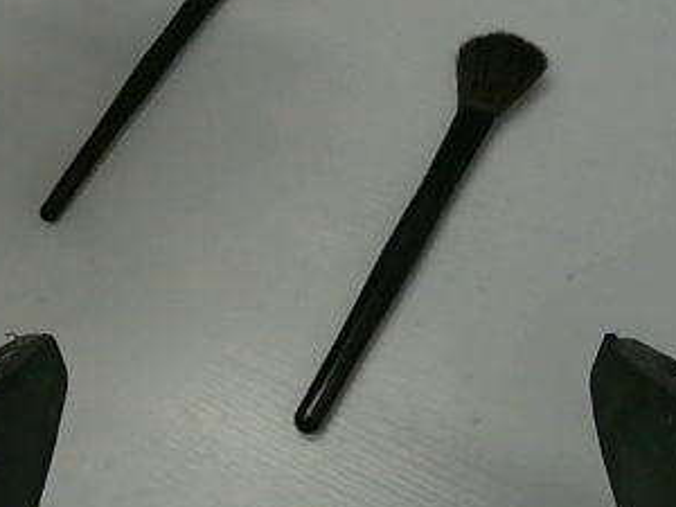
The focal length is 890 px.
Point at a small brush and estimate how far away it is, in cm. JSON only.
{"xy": [501, 64], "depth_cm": 37.8}
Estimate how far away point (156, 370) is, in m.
0.345
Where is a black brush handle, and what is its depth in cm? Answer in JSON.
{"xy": [472, 127], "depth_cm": 36.9}
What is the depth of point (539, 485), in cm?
31.4
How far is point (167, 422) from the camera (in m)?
0.336
